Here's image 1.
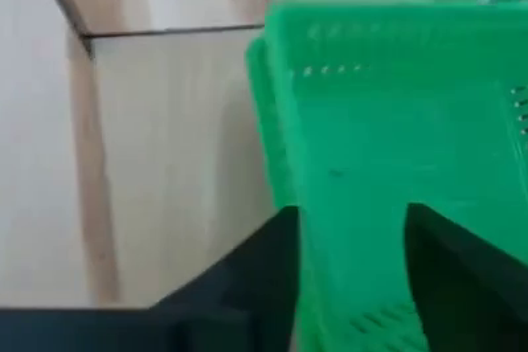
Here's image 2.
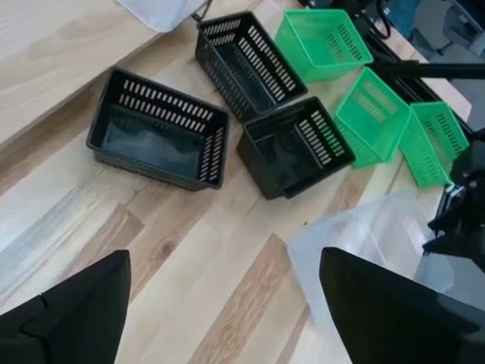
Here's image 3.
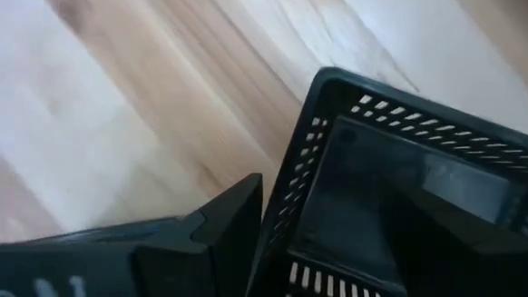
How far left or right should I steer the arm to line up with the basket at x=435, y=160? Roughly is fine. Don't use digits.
seven centimetres to the right
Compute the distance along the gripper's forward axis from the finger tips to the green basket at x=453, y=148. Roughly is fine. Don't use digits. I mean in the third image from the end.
ten centimetres
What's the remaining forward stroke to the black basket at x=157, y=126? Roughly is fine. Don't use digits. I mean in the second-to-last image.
thirty-eight centimetres
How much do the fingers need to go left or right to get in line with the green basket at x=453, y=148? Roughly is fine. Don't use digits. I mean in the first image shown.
six centimetres to the right
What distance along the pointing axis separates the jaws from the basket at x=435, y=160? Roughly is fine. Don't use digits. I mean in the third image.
five centimetres
